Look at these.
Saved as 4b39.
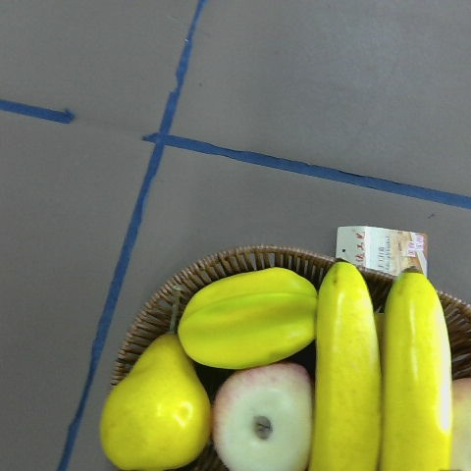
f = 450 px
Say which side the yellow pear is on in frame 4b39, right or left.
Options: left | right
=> left
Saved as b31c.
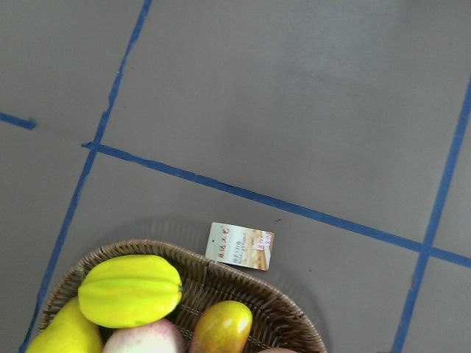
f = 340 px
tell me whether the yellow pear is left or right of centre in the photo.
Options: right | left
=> left
